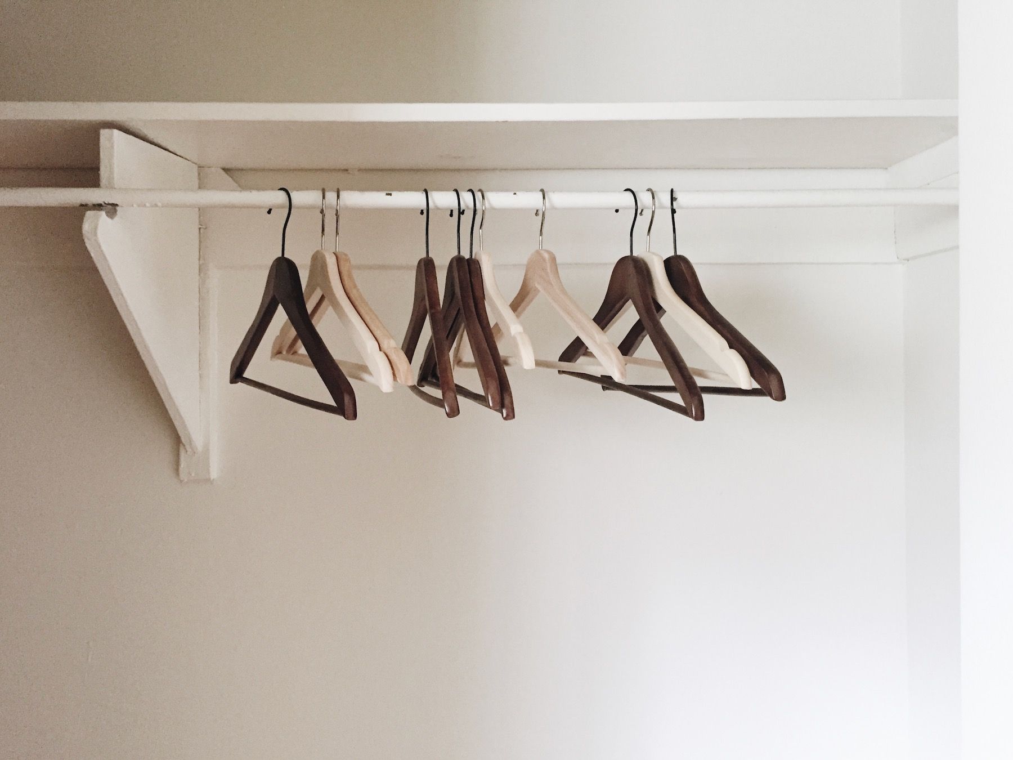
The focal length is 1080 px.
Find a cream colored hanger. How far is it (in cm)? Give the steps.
Location: (341, 306)
Edge pixels: (321, 191), (384, 391)
Size in pixels = √((384 - 321)² + (391 - 191)²) = 210 px
Actual size ≈ 22.3 cm
Distance from the camera = focal length · actual size / size in pixels = 1080 · 22.3 / 210 = 114.7 cm
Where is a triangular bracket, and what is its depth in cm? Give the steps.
Location: (159, 287)
Edge pixels: (120, 132), (205, 478)
Size in pixels = √((205 - 120)² + (478 - 132)²) = 356 px
Actual size ≈ 41.9 cm
Distance from the camera = focal length · actual size / size in pixels = 1080 · 41.9 / 356 = 127.1 cm
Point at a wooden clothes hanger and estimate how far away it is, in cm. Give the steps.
Location: (644, 305)
Edge pixels: (628, 187), (691, 419)
Size in pixels = √((691 - 628)² + (419 - 187)²) = 240 px
Actual size ≈ 25.2 cm
Distance from the camera = focal length · actual size / size in pixels = 1080 · 25.2 / 240 = 113.4 cm
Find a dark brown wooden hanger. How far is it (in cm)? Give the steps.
Location: (306, 331)
Edge pixels: (282, 187), (320, 410)
Size in pixels = √((320 - 282)² + (410 - 187)²) = 226 px
Actual size ≈ 23.6 cm
Distance from the camera = focal length · actual size / size in pixels = 1080 · 23.6 / 226 = 112.8 cm
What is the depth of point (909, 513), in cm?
142.6
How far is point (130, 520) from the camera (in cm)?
142.5
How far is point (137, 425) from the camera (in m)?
1.425
